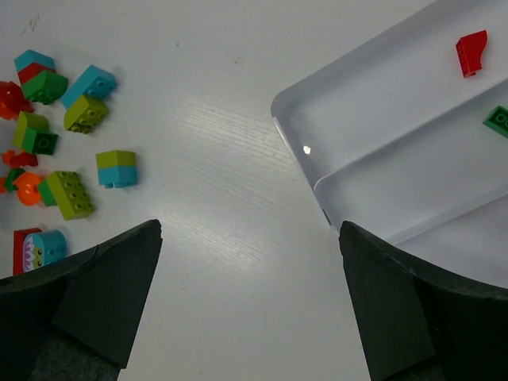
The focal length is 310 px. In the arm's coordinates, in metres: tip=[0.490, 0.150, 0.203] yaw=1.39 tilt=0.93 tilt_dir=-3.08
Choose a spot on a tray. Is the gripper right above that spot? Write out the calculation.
Tray: pixel (373, 111)
Spot straight below the gripper: (311, 209)
Gap right in the picture ≈ 0.061 m
Gap up in the picture ≈ 0.095 m
Picture right, in the arm's axes = (cos(yaw), sin(yaw)) = (cos(1.39), sin(1.39)) = (0.180, 0.984)
Picture up, in the arm's axes = (-sin(yaw), cos(yaw)) = (-0.984, 0.180)
Move = gap right * picture right + gap up * picture up = 0.061 * (0.180, 0.984) + 0.095 * (-0.984, 0.180) = (-0.082, 0.077) m
Target = tip + move = (0.490, 0.150) + (-0.082, 0.077) = (0.408, 0.227) m
Length of the move = sqrt((-0.082)^2 + 0.077^2) = 0.112 m
Lined up (within 0.02 m)? 0.112 >= 0.02, so no
